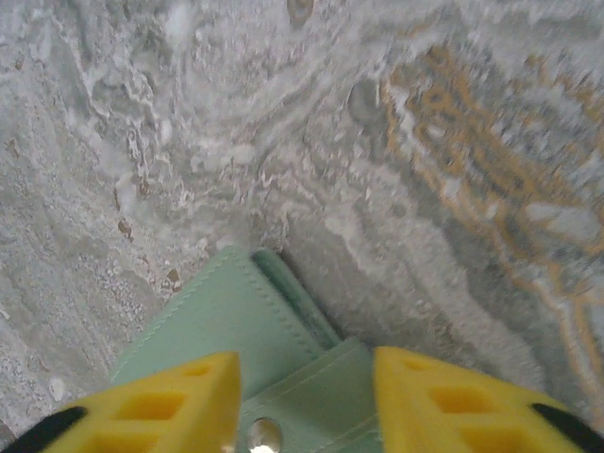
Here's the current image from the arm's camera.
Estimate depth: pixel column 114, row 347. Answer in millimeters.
155 mm
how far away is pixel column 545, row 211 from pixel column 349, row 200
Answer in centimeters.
5.4 cm
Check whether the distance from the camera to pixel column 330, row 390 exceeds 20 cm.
no
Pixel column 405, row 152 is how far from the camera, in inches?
4.5 in
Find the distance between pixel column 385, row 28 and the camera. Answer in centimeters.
11.9 cm
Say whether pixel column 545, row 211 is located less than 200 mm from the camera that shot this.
yes
